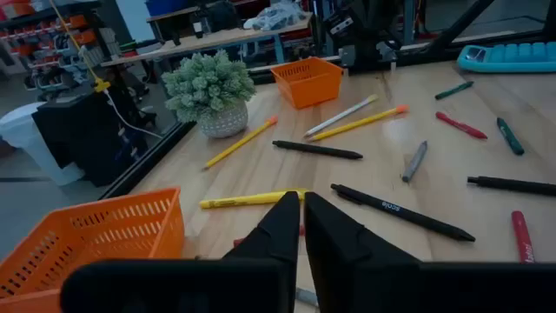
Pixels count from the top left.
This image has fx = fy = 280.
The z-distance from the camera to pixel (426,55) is 632mm.
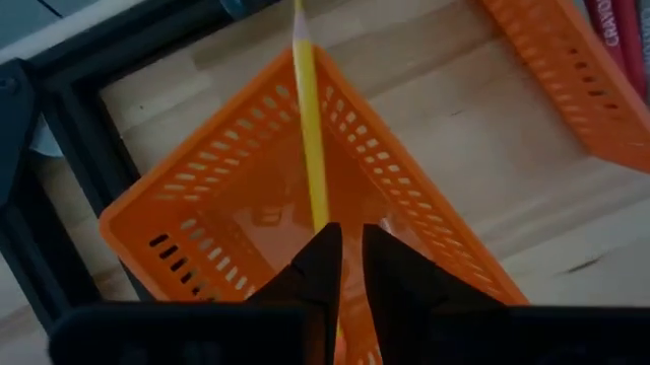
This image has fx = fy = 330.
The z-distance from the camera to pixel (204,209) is 178mm.
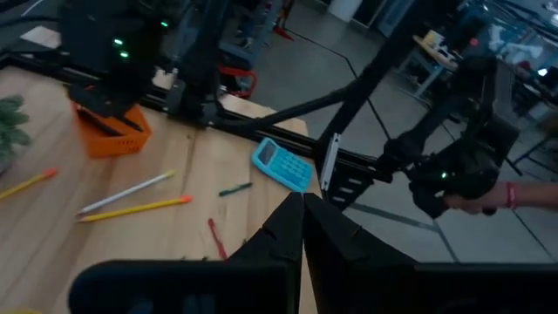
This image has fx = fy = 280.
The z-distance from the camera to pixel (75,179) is 467mm.
